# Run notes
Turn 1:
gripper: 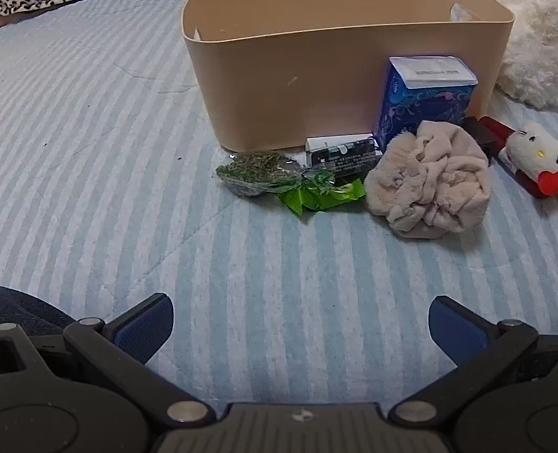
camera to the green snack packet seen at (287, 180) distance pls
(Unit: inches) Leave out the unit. 11.1
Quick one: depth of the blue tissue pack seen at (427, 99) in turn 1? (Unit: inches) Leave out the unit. 10.3
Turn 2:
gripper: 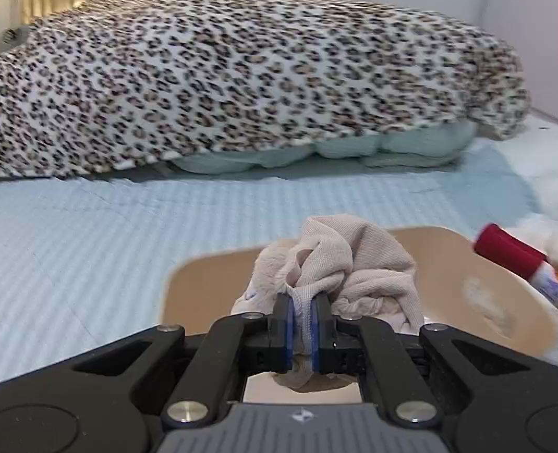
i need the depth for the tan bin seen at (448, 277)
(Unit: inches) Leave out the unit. 15.3
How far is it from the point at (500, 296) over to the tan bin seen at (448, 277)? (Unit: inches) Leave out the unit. 2.9
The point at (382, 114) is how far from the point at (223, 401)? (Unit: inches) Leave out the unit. 29.4
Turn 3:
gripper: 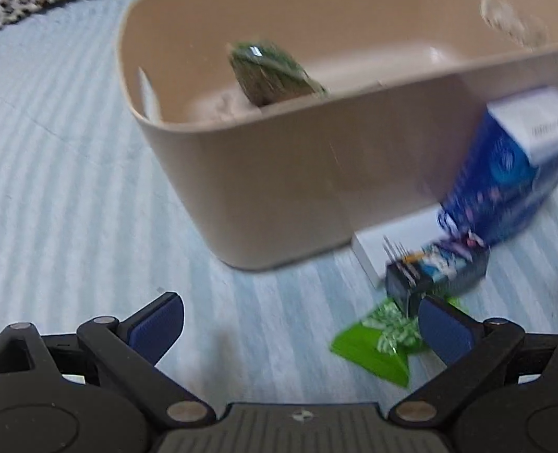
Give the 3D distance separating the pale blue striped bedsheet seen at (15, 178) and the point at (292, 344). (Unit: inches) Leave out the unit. 11.1
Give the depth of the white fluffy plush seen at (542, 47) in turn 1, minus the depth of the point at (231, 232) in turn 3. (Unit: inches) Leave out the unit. 5.0
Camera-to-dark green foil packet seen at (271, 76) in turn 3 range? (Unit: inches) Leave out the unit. 8.2
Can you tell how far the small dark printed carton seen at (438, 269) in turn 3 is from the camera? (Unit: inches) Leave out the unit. 7.0
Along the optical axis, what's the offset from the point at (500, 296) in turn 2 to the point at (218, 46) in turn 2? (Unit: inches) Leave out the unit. 14.0
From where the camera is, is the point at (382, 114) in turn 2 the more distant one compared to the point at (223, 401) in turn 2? yes
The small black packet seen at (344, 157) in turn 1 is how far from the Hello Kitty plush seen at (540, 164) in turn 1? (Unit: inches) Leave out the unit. 6.6
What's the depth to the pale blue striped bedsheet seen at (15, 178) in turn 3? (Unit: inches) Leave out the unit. 11.5
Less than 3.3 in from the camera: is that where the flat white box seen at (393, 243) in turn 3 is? no
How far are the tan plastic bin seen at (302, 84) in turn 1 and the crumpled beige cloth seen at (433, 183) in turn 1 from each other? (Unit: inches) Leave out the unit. 4.8
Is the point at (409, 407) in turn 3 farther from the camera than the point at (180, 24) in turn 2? no
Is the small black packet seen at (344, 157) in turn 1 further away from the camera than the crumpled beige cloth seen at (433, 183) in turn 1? yes
